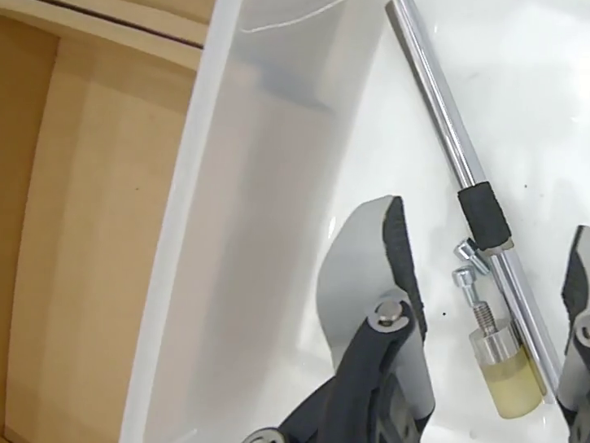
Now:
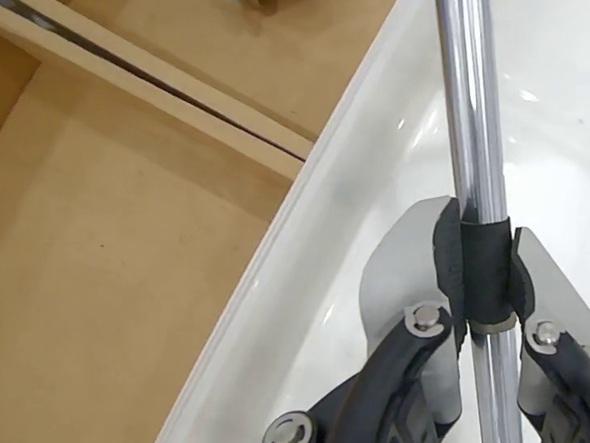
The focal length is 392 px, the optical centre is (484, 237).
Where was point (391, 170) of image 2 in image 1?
[357, 65]
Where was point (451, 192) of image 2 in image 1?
[426, 76]
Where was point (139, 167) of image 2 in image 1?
[145, 116]
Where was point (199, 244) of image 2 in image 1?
hidden
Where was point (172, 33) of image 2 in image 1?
out of view
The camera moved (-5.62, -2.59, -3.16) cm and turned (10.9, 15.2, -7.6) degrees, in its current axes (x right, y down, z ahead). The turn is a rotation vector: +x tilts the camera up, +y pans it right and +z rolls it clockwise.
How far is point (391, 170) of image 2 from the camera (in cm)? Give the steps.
Match in image 1: (357, 65)
Lens distortion: small
With the camera's turn undone = (357, 65) rotated by (-10.9, -15.2, 7.6) degrees = (264, 111)
Shift in x = 264 - 391 = -127 px
Pixels from centre = 264 - 484 = -220 px
Depth = (focal length * move right - pixels from centre * move ahead) / shift = (392 * (-5.62) - (-220) * (-3.16)) / (-127) = (-2203.04 - 695.2) / (-127) = -2898.24 / (-127) = 22.8 cm
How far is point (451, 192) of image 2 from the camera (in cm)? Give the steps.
Match in image 1: (426, 76)
Lens distortion: small
With the camera's turn undone = (426, 76) rotated by (-10.9, -15.2, 7.6) degrees = (338, 137)
Shift in x = 338 - 451 = -113 px
Pixels from centre = 338 - 484 = -146 px
Depth = (focal length * move right - pixels from centre * move ahead) / shift = (392 * (-5.62) - (-146) * (-3.16)) / (-113) = (-2203.04 - 461.36) / (-113) = -2664.4 / (-113) = 23.6 cm
